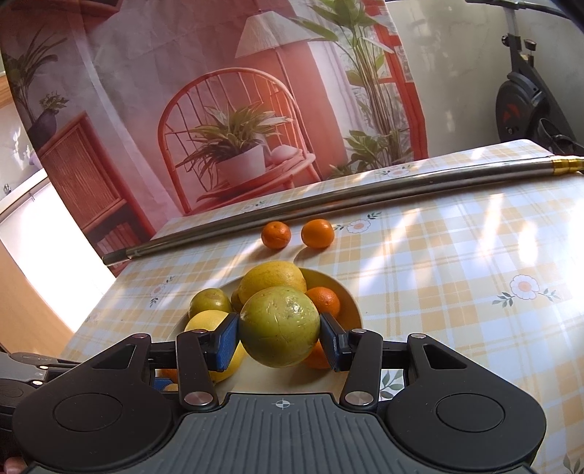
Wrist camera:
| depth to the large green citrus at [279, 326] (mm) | 121 |
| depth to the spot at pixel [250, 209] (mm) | 524 |
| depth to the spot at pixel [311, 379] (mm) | 194 |
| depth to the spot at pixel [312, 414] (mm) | 51 |
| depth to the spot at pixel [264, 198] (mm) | 556 |
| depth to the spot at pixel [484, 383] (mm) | 51 |
